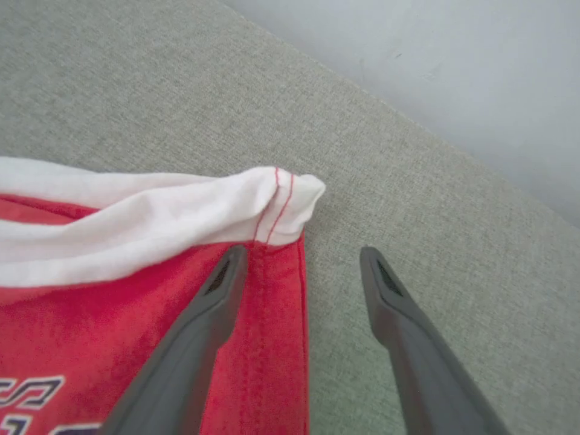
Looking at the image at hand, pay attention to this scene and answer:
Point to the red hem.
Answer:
[281,290]

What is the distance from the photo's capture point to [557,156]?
10.16 inches

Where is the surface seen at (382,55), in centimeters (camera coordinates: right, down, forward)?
(8.4, -14.6, 27.6)

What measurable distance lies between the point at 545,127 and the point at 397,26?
0.499ft

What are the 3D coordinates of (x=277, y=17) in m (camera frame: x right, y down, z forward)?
(-0.012, -0.193, 0.302)

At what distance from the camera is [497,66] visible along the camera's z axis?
232mm

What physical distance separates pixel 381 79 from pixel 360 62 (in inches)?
1.01

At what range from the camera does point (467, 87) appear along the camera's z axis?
258mm

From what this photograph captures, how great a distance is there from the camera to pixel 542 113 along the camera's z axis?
0.240 m

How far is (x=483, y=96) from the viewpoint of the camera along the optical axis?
0.256m

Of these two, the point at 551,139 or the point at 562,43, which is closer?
the point at 562,43

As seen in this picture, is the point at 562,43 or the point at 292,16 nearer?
the point at 562,43

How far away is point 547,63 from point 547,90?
23 millimetres

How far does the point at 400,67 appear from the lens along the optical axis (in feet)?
0.904

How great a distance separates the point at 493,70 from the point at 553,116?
0.064m

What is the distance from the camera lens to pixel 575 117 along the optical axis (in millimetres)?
228

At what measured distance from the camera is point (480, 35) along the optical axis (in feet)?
0.733
